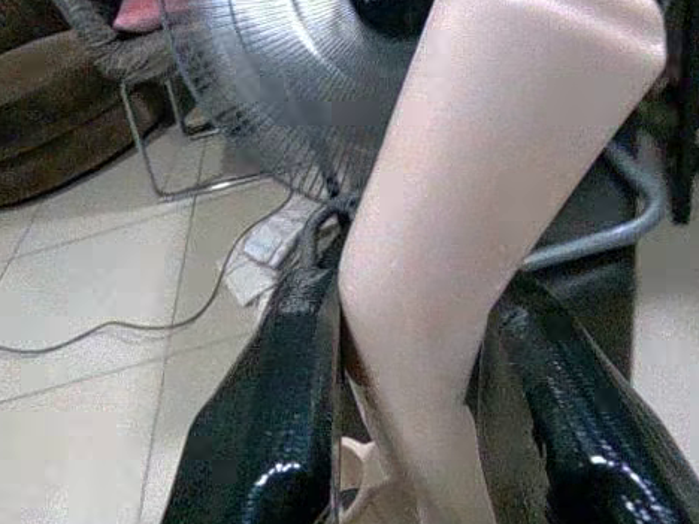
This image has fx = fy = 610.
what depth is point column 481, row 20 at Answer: 6.3 centimeters.
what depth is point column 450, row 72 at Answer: 6.6 centimeters.
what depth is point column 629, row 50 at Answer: 6.3 centimeters.
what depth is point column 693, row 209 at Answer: 108.8 centimeters.
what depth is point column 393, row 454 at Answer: 9.3 centimeters.
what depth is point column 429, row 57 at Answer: 6.8 centimeters.
